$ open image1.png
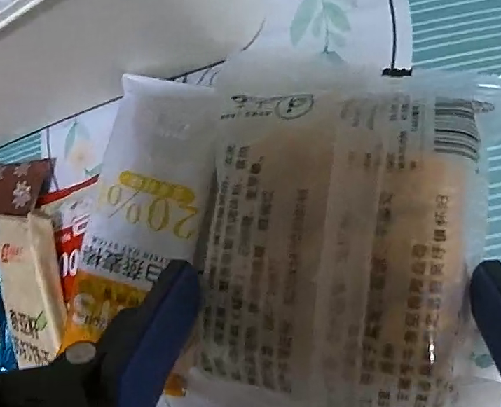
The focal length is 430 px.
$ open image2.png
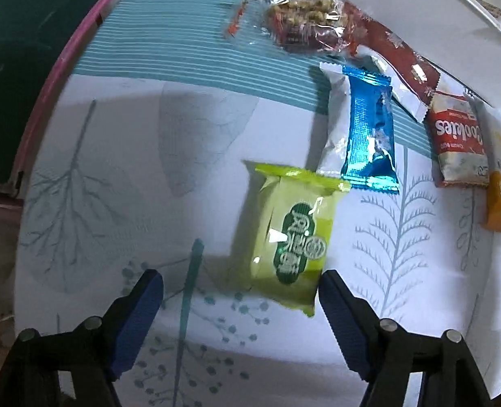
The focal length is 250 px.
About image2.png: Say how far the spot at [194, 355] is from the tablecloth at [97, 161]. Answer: roughly 125 mm
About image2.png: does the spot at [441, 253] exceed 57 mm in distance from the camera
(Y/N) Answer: Y
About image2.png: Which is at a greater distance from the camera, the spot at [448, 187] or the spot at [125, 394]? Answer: the spot at [448, 187]
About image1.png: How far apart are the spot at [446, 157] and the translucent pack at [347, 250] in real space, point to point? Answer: roughly 33 mm
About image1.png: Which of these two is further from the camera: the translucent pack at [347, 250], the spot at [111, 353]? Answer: the translucent pack at [347, 250]
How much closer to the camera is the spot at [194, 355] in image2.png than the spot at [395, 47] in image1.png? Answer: 29 mm
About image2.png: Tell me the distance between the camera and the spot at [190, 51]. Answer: roughly 139 mm
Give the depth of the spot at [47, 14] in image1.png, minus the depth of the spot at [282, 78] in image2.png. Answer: -23 mm
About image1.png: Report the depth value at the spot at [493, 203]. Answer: roughly 125 mm
